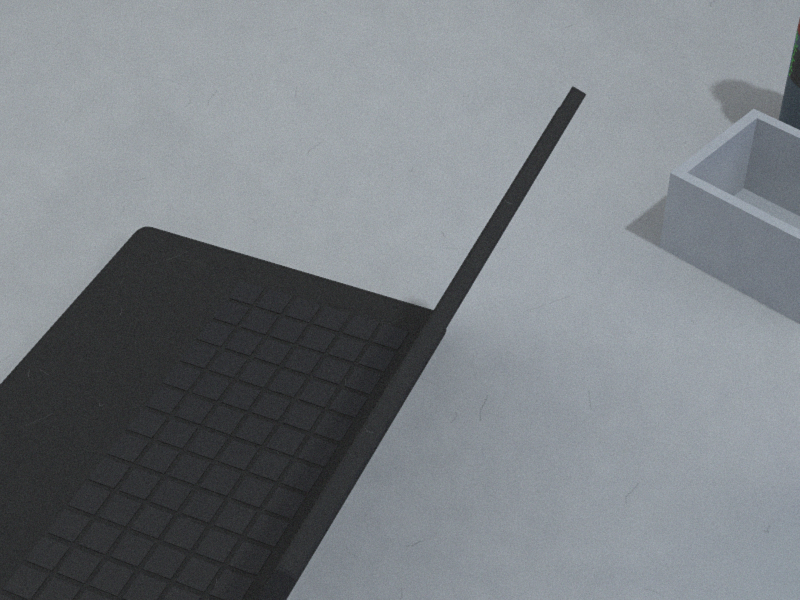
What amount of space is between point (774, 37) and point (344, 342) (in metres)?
0.458

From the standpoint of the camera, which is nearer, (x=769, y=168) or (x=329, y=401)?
(x=329, y=401)

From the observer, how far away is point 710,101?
1.009m

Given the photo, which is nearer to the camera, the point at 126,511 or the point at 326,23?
the point at 126,511

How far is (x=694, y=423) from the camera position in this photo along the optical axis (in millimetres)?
788

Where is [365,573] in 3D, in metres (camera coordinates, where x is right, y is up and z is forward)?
(-0.017, -0.138, 0.717)

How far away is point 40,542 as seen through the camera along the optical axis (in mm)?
719

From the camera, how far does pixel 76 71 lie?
1049 mm

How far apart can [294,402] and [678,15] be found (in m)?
0.493

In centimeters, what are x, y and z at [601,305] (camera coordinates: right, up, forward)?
(12.2, -0.3, 85.8)

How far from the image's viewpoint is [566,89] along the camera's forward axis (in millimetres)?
1023

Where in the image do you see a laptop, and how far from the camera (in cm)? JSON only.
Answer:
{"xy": [208, 416], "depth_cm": 78.1}

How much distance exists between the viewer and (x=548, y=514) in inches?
29.25

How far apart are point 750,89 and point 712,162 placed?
0.168 m

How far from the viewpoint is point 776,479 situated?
758mm

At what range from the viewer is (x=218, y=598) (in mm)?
693

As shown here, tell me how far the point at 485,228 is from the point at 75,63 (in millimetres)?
538

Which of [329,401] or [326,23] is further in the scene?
[326,23]
